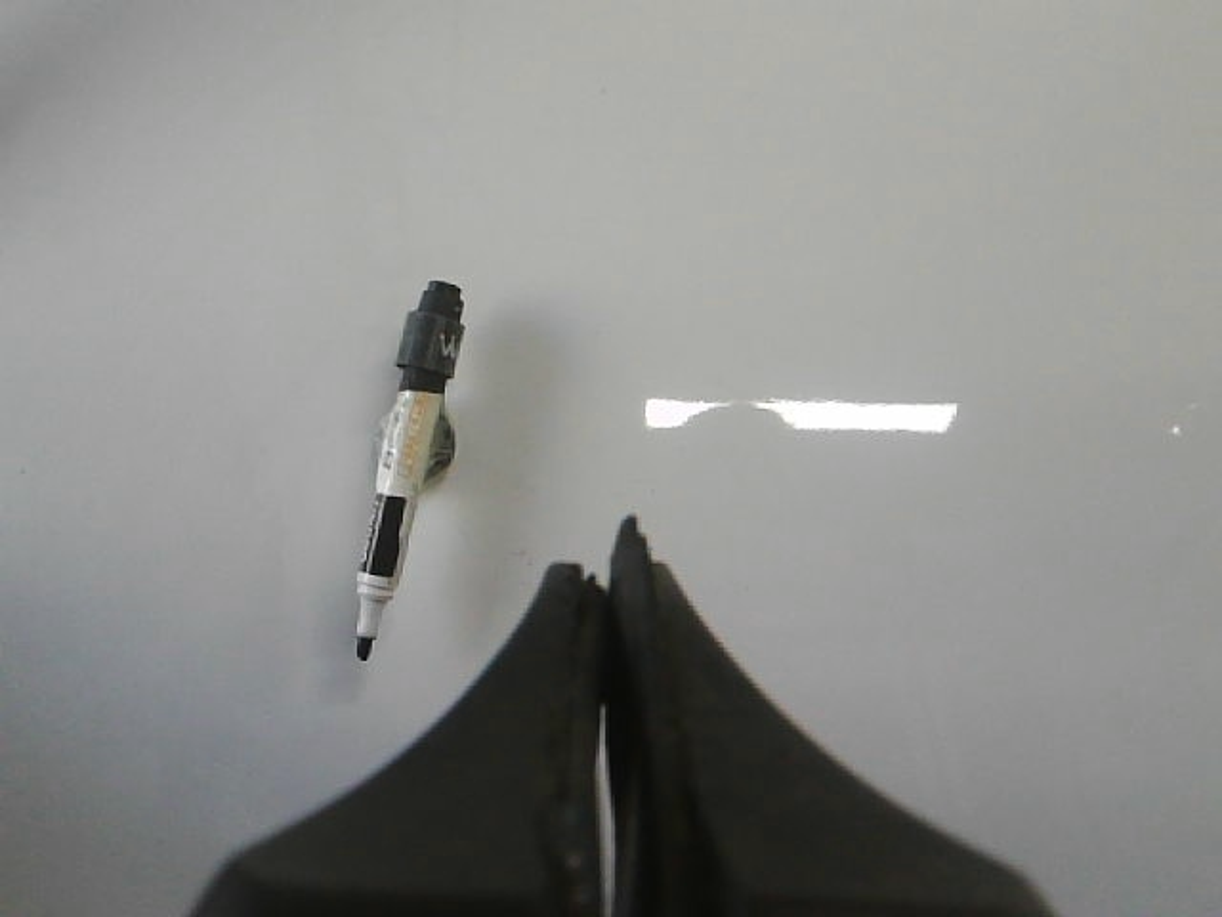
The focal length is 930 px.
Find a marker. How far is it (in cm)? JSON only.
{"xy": [430, 342], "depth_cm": 33.8}
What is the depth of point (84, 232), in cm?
36.6
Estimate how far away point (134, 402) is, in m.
0.361
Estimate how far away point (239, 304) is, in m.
0.366
